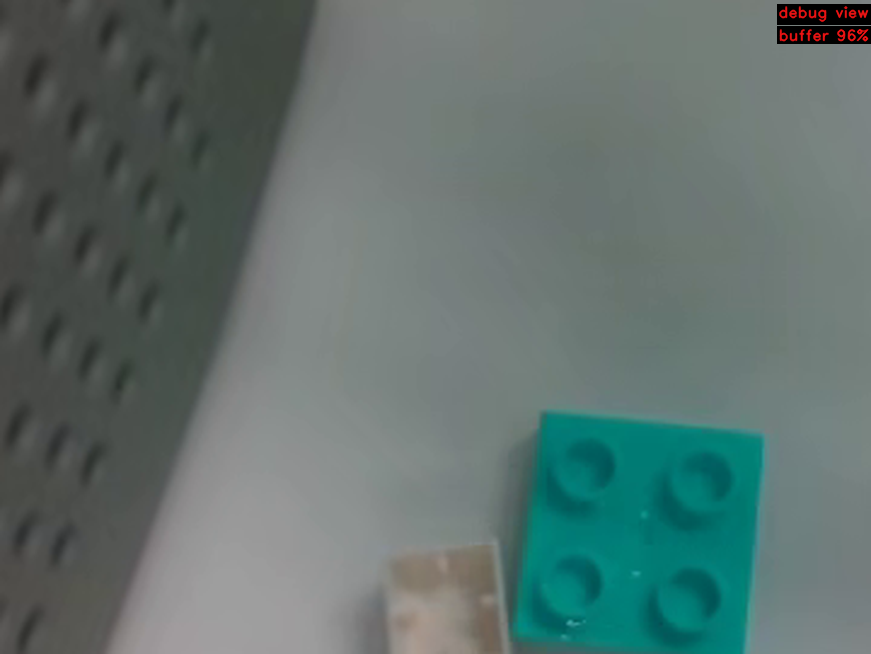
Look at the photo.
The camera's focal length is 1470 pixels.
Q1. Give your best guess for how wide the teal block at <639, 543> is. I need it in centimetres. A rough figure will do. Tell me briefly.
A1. The physical width of the teal block at <639, 543> comes out to 3 centimeters.

